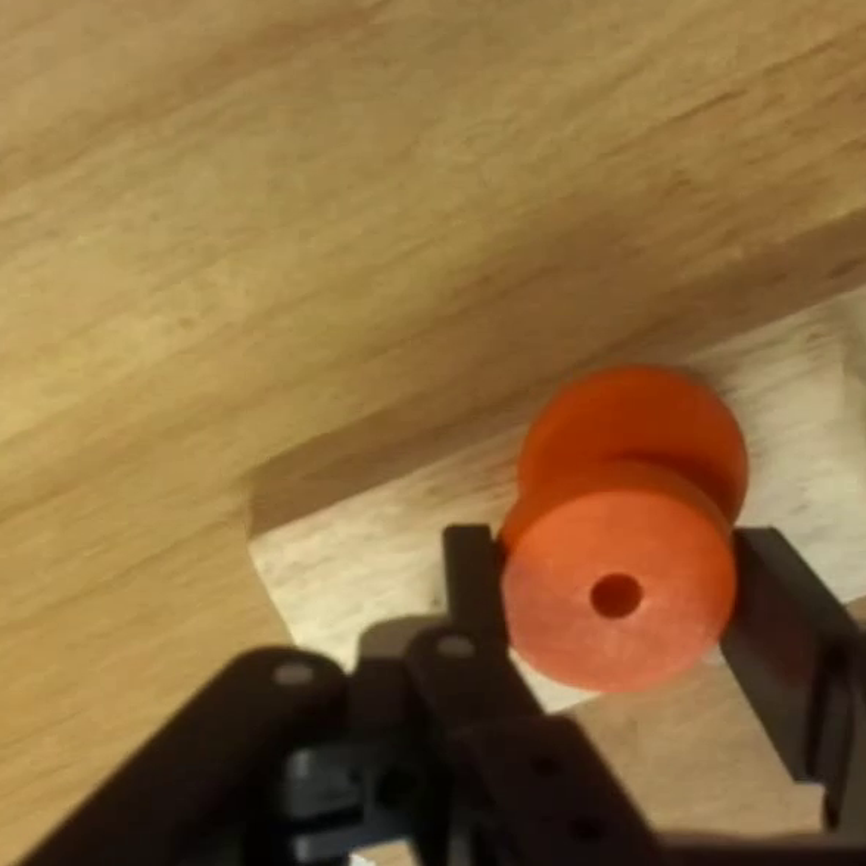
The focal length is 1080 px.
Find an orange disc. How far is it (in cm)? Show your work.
Position in the image: (617, 536)
Edges: (619, 461), (619, 690)
Size in the image = 690 - 461 = 229 px
Physical size ≈ 3.5 cm
Depth = focal length × physical size / size in the image = 1080 × 3.5 / 229 = 16.5 cm
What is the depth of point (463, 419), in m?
0.19
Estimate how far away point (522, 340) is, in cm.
18.7
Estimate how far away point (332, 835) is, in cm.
11.8
